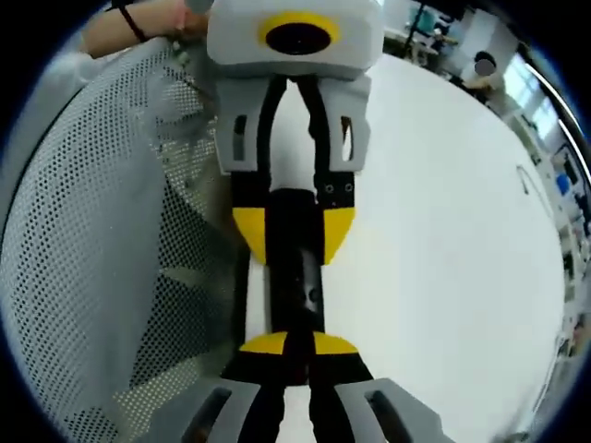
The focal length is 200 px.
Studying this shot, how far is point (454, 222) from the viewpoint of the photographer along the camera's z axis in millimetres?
166

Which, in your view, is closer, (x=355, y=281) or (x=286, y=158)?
(x=355, y=281)

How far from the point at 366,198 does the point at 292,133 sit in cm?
10.8

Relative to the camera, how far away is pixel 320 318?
0.13 metres

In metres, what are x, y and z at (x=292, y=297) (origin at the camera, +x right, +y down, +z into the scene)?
(-0.002, 0.041, 0.129)

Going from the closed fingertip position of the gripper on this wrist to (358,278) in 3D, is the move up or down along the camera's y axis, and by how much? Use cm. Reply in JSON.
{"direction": "up", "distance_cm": 2.3}

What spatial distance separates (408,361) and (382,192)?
0.523 ft

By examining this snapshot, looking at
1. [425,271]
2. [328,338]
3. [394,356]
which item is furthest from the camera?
[425,271]

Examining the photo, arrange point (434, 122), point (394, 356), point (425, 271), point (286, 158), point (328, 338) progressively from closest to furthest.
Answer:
1. point (328, 338)
2. point (394, 356)
3. point (425, 271)
4. point (286, 158)
5. point (434, 122)

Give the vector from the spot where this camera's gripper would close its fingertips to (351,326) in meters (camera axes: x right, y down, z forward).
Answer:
(0.031, 0.012, 0.007)

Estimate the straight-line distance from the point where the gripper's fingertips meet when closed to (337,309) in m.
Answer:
0.02

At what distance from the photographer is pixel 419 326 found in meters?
0.13

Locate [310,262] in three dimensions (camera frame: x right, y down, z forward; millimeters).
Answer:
(11, 18, 137)

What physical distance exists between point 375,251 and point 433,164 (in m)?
0.16

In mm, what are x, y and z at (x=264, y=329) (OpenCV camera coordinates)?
(-23, 68, 132)

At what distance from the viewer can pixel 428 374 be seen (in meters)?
0.12

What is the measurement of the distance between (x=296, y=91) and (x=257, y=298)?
0.897 ft

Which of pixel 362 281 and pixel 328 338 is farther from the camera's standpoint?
pixel 362 281

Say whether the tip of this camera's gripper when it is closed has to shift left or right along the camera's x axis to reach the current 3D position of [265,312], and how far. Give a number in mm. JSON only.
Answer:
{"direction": "left", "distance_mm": 34}

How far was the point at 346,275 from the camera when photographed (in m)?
0.15

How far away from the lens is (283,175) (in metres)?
0.17

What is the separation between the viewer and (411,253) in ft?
0.51

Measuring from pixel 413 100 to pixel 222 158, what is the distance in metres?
0.37

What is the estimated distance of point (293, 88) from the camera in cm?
23.0

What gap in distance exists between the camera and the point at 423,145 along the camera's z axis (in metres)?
0.20
